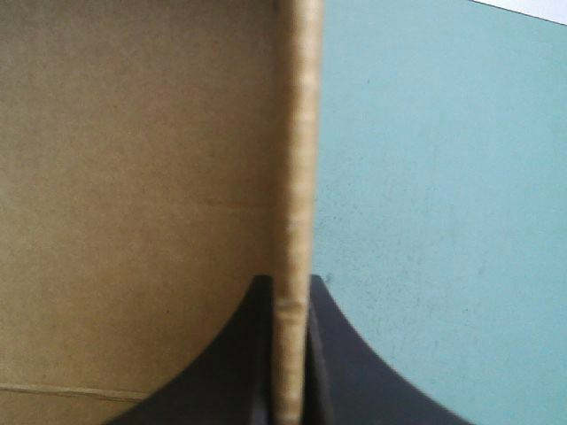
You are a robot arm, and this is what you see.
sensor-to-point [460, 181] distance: 17.6 inches
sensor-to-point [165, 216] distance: 6.2 inches
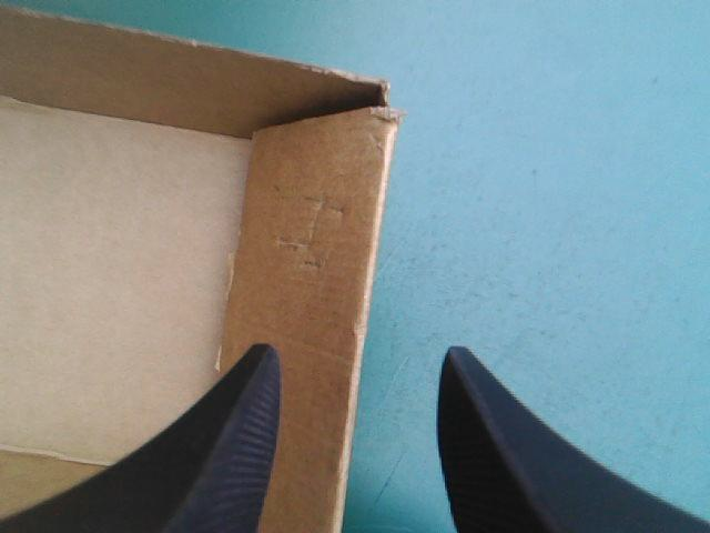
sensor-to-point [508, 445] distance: 3.2 inches
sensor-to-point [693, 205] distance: 12.1 inches
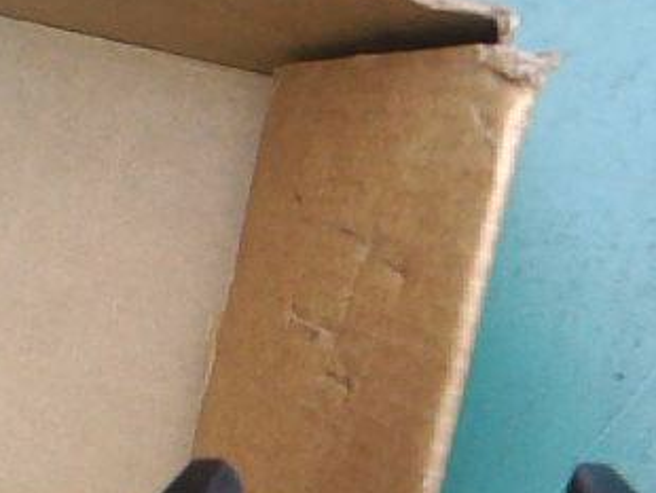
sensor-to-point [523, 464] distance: 10.1 inches
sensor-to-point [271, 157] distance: 9.9 inches
